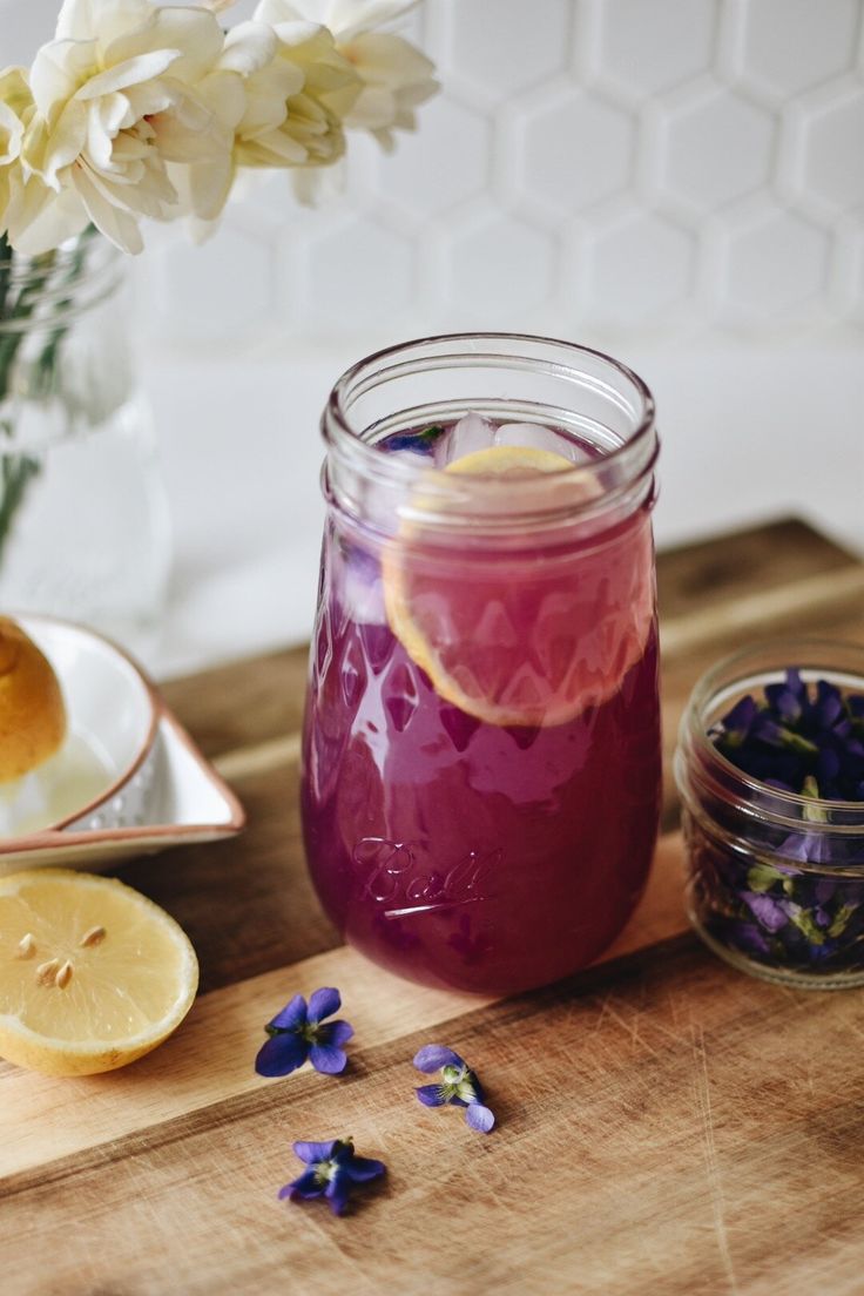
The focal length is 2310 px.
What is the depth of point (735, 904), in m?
0.649
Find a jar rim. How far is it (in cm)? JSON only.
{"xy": [483, 487], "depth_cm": 56.4}
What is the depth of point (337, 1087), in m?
0.622
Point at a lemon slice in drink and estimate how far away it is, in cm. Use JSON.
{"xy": [522, 601], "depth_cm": 57.2}
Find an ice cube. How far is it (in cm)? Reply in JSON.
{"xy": [534, 438], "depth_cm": 60.7}
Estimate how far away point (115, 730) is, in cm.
70.6
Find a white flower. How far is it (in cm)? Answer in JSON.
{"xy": [297, 100], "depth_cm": 61.6}
